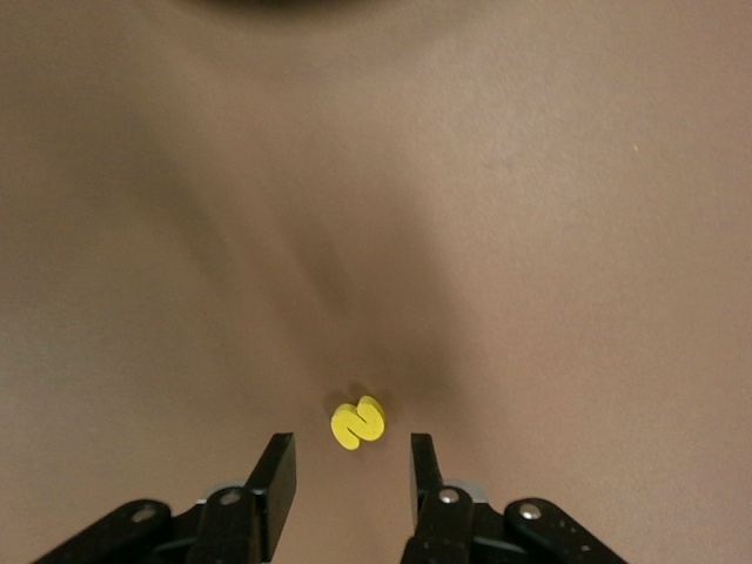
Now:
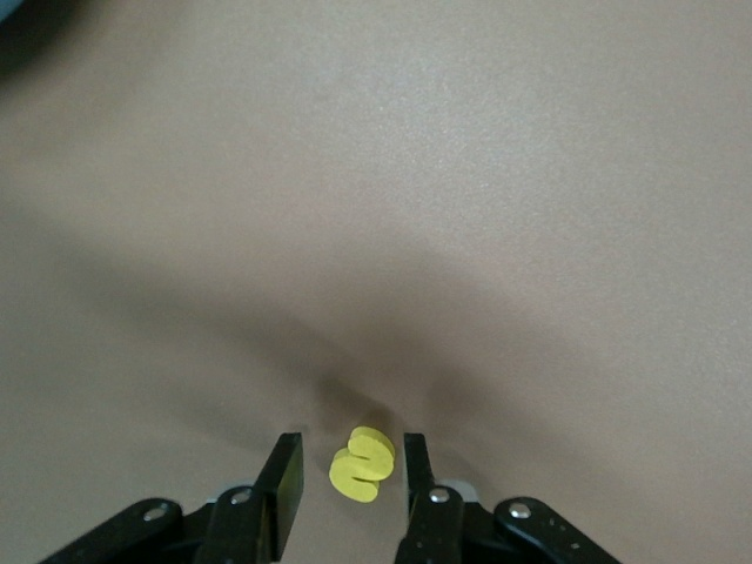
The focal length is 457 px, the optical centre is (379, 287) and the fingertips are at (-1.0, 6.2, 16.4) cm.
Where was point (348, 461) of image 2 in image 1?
[349, 418]
